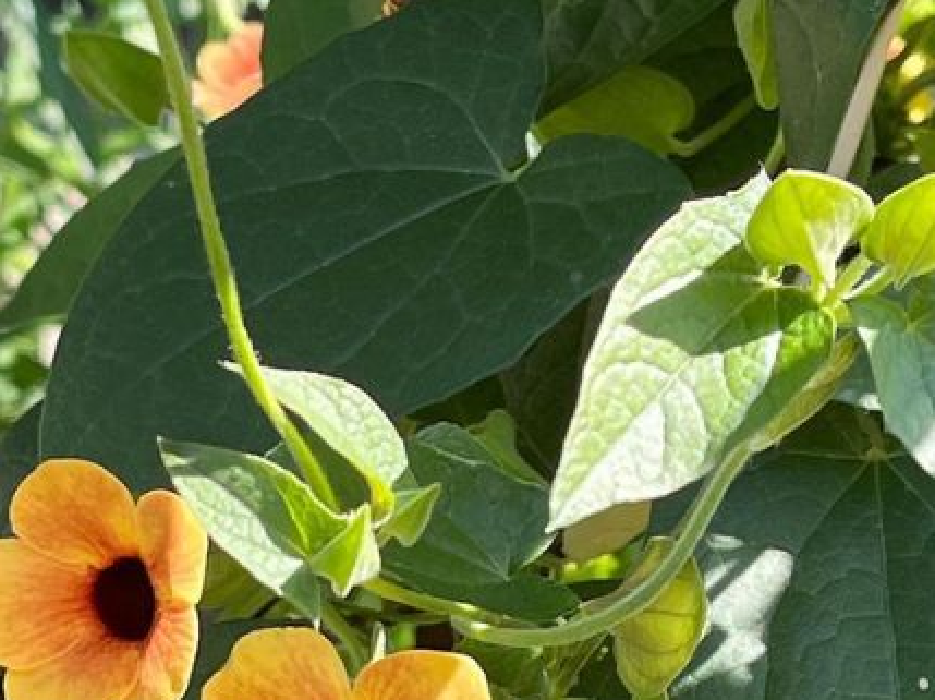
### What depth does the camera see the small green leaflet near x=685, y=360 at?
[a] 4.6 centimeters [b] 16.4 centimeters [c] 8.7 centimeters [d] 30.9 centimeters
[d]

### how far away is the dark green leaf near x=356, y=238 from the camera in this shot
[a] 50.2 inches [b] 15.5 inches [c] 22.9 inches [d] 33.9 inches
[b]

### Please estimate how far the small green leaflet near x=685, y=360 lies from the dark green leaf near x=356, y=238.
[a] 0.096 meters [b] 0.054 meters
[a]

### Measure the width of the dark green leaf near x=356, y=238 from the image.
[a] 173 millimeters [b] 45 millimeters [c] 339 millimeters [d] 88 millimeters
[b]

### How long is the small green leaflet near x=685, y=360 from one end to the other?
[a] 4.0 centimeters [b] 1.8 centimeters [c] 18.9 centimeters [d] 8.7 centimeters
[a]

